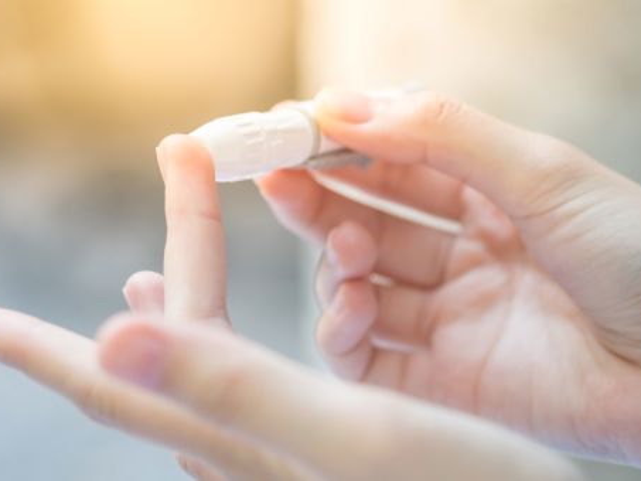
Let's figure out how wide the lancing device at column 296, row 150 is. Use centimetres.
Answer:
Around 2.0 centimeters
